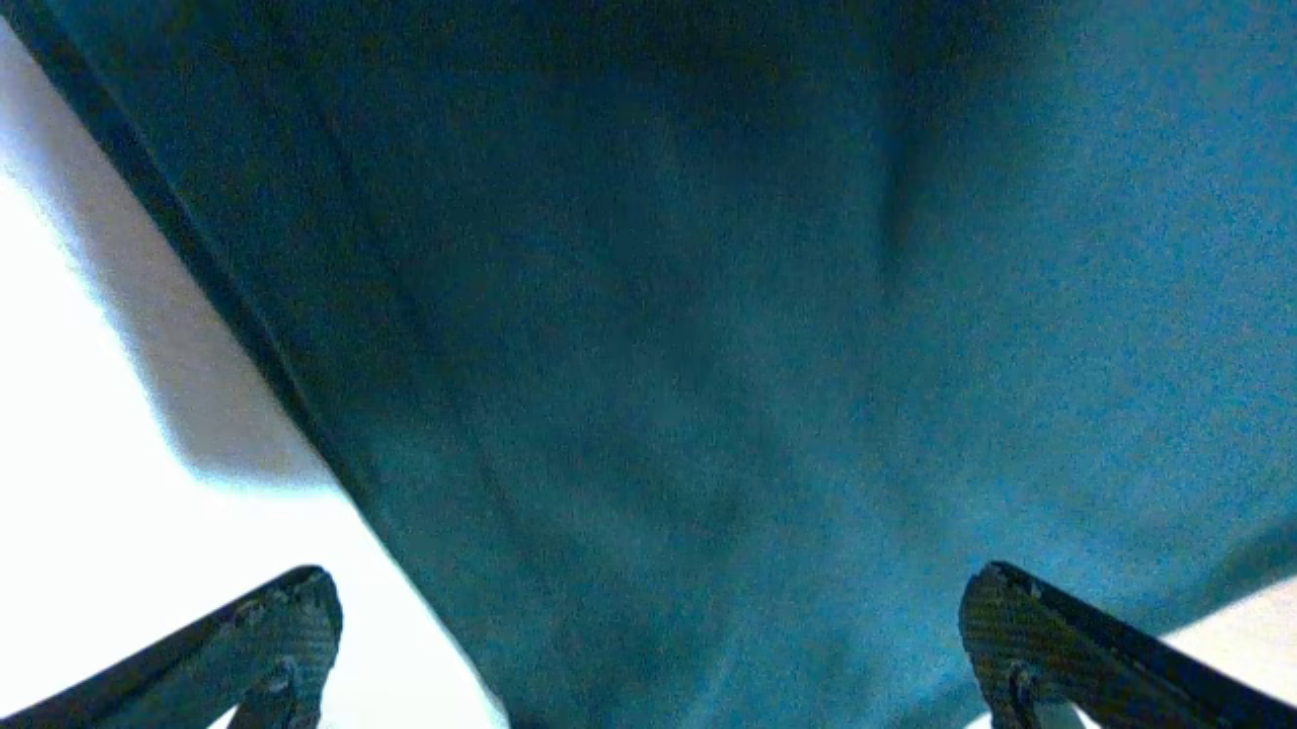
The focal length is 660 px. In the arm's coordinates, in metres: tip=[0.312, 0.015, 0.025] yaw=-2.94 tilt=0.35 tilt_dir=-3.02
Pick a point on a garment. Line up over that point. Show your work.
Garment: at (754, 304)
Going straight down, the gripper lands at: (582, 455)
Offset right in the image ≈ 0.033 m
Offset up in the image ≈ 0.027 m
Image right, in the arm's axes = (cos(yaw), sin(yaw)) = (cos(-2.94), sin(-2.94)) = (-0.980, -0.200)
Image up, in the arm's axes = (-sin(yaw), cos(yaw)) = (0.200, -0.980)
Move = offset right · image right + offset up · image up = 0.033 · (-0.980, -0.200) + 0.027 · (0.200, -0.980) = (-0.027, -0.033) m
Target = tip + move = (0.312, 0.015) + (-0.027, -0.033) = (0.285, -0.018) m
Distance to move = √((-0.027)² + (-0.033)²) = 0.043 m
Lined up before the move (within 0.02 m)? 0.043 ≥ 0.02, so no
